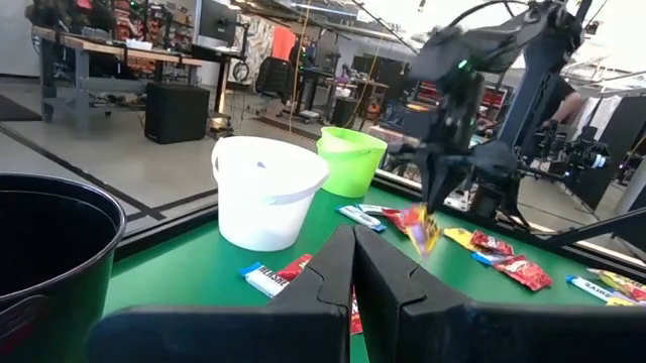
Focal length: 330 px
### Someone sees this photo reflected in a mirror. Which half, left or right, should they look at to find the part of the black bucket located at (62,217)?
A. left B. right
B.

### If the left and right halves of the photo were swapped, would the part of the black bucket located at (62,217) end up in the left half?
A. yes B. no
B.

